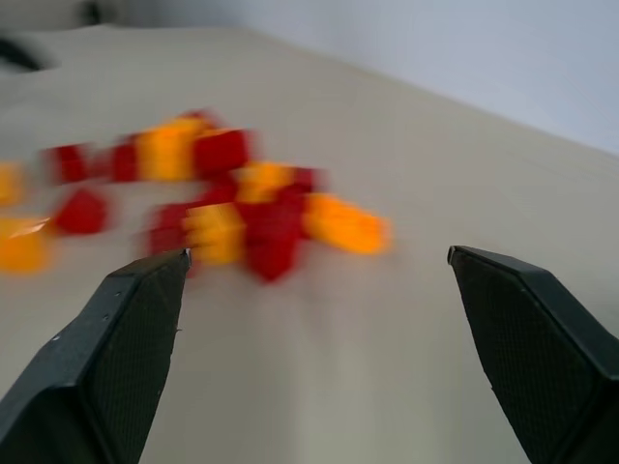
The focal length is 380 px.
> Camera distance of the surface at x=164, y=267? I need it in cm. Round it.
8cm.
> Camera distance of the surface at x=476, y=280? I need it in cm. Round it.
9cm.
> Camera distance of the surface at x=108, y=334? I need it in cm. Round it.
6cm.
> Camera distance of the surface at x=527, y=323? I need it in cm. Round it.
7cm.
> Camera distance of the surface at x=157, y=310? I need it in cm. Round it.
8cm.
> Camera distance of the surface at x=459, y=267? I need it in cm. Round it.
10cm.
